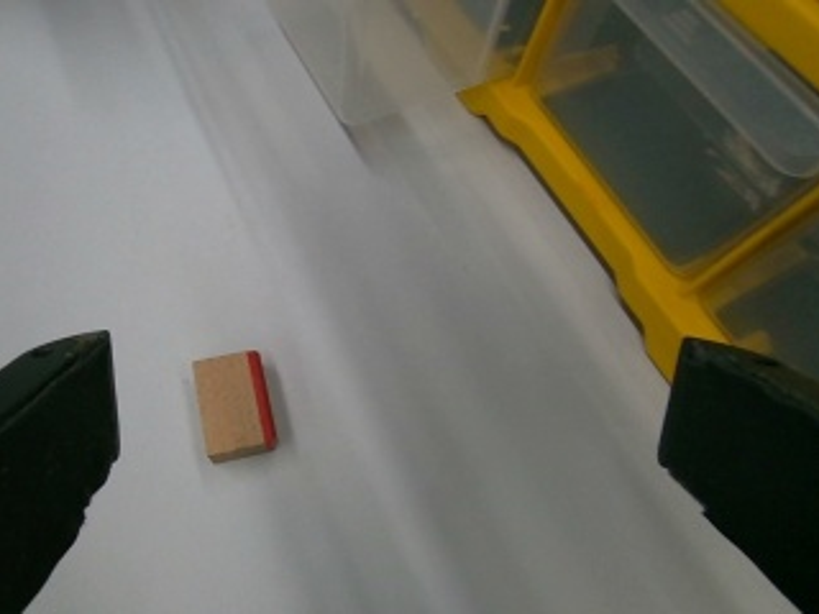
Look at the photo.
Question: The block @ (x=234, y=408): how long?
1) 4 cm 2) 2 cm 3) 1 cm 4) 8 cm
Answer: 1)

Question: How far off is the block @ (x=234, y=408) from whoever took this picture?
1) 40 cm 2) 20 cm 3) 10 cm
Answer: 2)

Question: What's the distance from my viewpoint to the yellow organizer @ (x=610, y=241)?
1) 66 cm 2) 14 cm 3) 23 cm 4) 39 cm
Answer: 3)

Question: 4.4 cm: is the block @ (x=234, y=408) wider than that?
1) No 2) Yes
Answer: 1)

